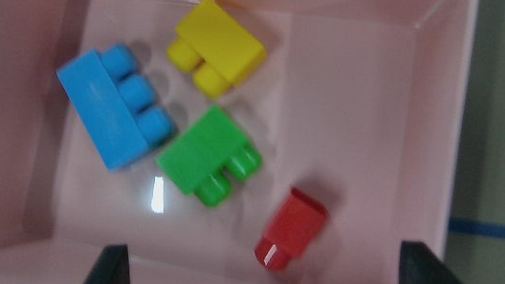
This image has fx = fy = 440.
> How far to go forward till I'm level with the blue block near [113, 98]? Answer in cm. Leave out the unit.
18.7
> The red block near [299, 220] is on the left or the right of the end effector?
right
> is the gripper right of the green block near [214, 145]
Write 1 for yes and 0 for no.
1
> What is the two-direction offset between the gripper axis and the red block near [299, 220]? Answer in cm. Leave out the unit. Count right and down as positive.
3.9, 5.1
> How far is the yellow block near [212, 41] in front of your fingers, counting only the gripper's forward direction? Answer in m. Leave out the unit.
0.183
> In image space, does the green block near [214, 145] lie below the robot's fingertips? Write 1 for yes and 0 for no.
0
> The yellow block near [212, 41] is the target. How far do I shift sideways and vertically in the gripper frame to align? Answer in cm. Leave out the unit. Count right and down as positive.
-2.4, -7.7
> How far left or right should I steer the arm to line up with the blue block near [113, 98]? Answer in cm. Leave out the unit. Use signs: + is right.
-10.1
